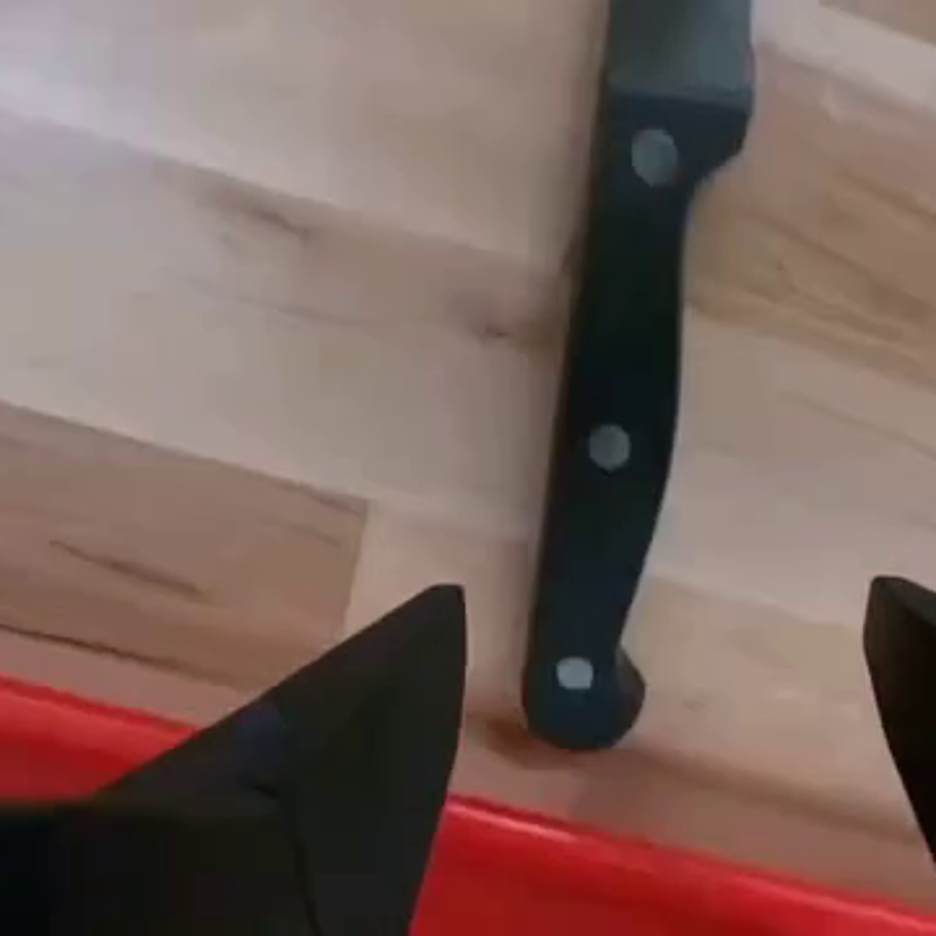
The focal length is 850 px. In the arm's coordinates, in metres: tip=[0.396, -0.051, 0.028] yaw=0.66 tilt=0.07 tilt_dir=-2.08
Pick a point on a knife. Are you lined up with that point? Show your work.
Knife: pixel (622, 414)
Spot straight below the gripper: (663, 540)
Error right in the image ≈ -0.007 m
Error up in the image ≈ 0.021 m
Image right, in the arm's axes = (cos(yaw), sin(yaw)) = (cos(0.66), sin(0.66)) = (0.790, 0.613)
Image up, in the arm's axes = (-sin(yaw), cos(yaw)) = (-0.613, 0.790)
Move = error right × image right + error up × image up = -0.007 × (0.790, 0.613) + 0.021 × (-0.613, 0.790) = (-0.018, 0.012) m
Target = tip + move = (0.396, -0.051) + (-0.018, 0.012) = (0.378, -0.039) m
Distance to move = √((-0.018)² + 0.012²) = 0.022 m
Lined up (within 0.02 m)? 0.022 ≥ 0.02, so no
